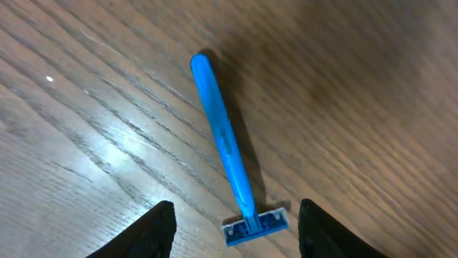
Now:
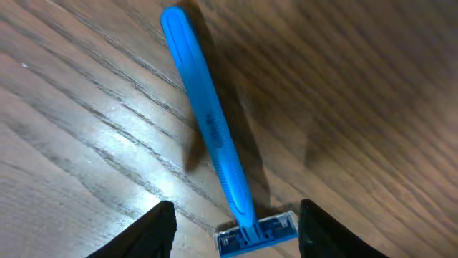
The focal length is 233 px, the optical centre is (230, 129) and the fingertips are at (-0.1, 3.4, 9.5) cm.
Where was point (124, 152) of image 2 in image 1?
[153, 158]
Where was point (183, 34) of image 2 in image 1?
[206, 74]
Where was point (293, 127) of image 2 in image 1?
[284, 140]
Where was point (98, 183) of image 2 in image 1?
[131, 183]
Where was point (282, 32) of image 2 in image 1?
[275, 71]
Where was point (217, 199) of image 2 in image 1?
[225, 198]
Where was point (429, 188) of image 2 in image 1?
[391, 189]
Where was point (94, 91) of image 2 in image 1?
[135, 111]
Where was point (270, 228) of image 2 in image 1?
[266, 220]
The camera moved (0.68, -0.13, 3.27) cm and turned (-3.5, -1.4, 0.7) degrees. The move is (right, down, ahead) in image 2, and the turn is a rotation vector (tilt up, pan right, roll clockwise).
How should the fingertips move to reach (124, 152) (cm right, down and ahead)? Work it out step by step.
Same point in image 1: (153, 158)
Lens distortion: small
With the camera's turn undone = (153, 158) rotated by (3.5, 1.4, -0.7) degrees = (160, 144)
Disparity in x = 160 - 124 = 36 px
Pixels from centre = 160 - 230 = -70 px
Depth = (focal length · move right - pixels from centre · move ahead) / disparity = (233 · 0.68 - (-70) · 3.27) / 36 = (158.44 - (-228.9)) / 36 = 387.34 / 36 = 10.8 cm
Right of the camera = (x - centre x) · depth / focal length = (124 - 230) · 10.8 / 233 = -4.9 cm
Down from the camera = (y - centre y) · depth / focal length = (152 - 129) · 10.8 / 233 = 1.1 cm
From the fingertips = (right, down, depth) - fingertips = (-4.9, 1.1, 10.8) - (-0.1, 3.4, 9.5) = (-4.8, -2.3, 1.3) cm
Is that point where the fingertips would close? no
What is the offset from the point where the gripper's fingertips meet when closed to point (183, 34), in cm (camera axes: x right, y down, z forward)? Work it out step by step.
Same point in image 1: (206, 74)
Lens distortion: small
With the camera's turn undone = (206, 74) rotated by (3.5, 1.4, -0.7) degrees = (211, 59)
Disparity in x = 211 - 183 = 28 px
Pixels from centre = 211 - 230 = -19 px
Depth = (focal length · move right - pixels from centre · move ahead) / disparity = (233 · 0.68 - (-19) · 3.27) / 28 = (158.44 - (-62.13)) / 28 = 220.57 / 28 = 7.9 cm
Right of the camera = (x - centre x) · depth / focal length = (183 - 230) · 7.9 / 233 = -1.6 cm
Down from the camera = (y - centre y) · depth / focal length = (34 - 129) · 7.9 / 233 = -3.2 cm
From the fingertips = (right, down, depth) - fingertips = (-1.6, -3.2, 7.9) - (-0.1, 3.4, 9.5) = (-1.5, -6.6, -1.6) cm
Is that point where the fingertips would close? no
